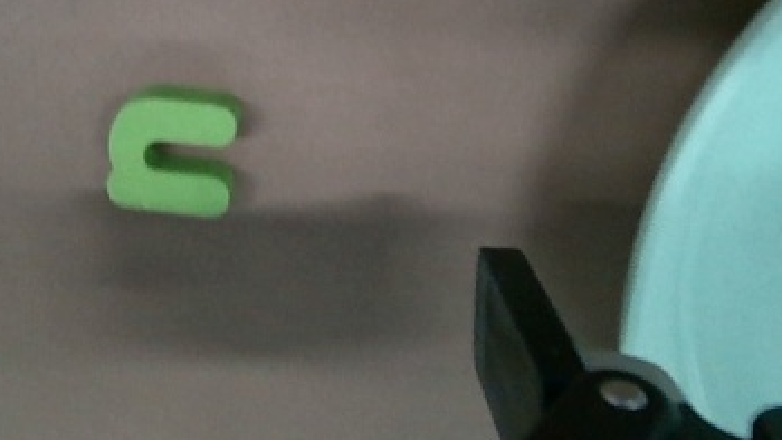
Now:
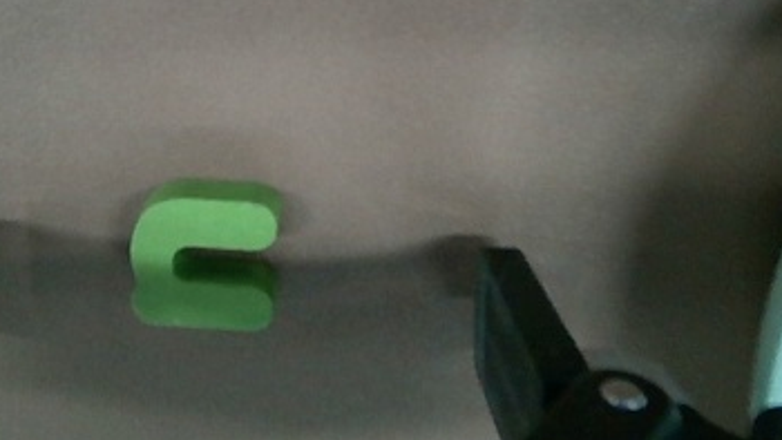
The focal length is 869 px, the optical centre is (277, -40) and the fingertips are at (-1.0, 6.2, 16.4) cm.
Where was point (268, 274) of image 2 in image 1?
[226, 170]
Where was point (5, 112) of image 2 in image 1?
[7, 22]
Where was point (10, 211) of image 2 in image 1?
[5, 103]
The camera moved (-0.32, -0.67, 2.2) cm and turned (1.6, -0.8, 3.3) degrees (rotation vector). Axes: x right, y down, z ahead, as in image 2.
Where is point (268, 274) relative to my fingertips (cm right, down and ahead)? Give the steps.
Same point in image 1: (226, 170)
Lens distortion: small
With the camera's turn undone = (226, 170) rotated by (-1.6, 0.8, -3.3) degrees = (251, 198)
Parallax in y = 198 - 274 = -76 px
Pixels from centre = 198 - (-40) = 238 px
Depth = (focal length * move down - pixels from centre * move ahead) / parallax = (869 * (-0.67) - 238 * 2.2) / (-76) = (-582.23 - 523.6) / (-76) = -1105.83 / (-76) = 14.6 cm
Right of the camera = (x - centre x) * depth / focal length = (268 - 277) * 14.6 / 869 = -0.2 cm
Down from the camera = (y - centre y) * depth / focal length = (274 - (-40)) * 14.6 / 869 = 5.3 cm
Offset = (right, down, depth) - fingertips = (-0.2, 5.3, 14.6) - (-1.0, 6.2, 16.4) = (0.8, -0.9, -1.8) cm
Is that point where the fingertips would close? maybe
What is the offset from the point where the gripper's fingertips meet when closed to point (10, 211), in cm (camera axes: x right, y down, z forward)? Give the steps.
Same point in image 1: (5, 103)
Lens distortion: small
With the camera's turn undone = (5, 103) rotated by (-1.6, 0.8, -3.3) degrees = (26, 143)
Parallax in y = 143 - 211 = -68 px
Pixels from centre = 143 - (-40) = 183 px
Depth = (focal length * move down - pixels from centre * move ahead) / parallax = (869 * (-0.67) - 183 * 2.2) / (-68) = (-582.23 - 402.6) / (-68) = -984.83 / (-68) = 14.5 cm
Right of the camera = (x - centre x) * depth / focal length = (10 - 277) * 14.5 / 869 = -4.5 cm
Down from the camera = (y - centre y) * depth / focal length = (211 - (-40)) * 14.5 / 869 = 4.2 cm
Offset = (right, down, depth) - fingertips = (-4.5, 4.2, 14.5) - (-1.0, 6.2, 16.4) = (-3.5, -2.0, -1.9) cm
Is that point where the fingertips would close? no
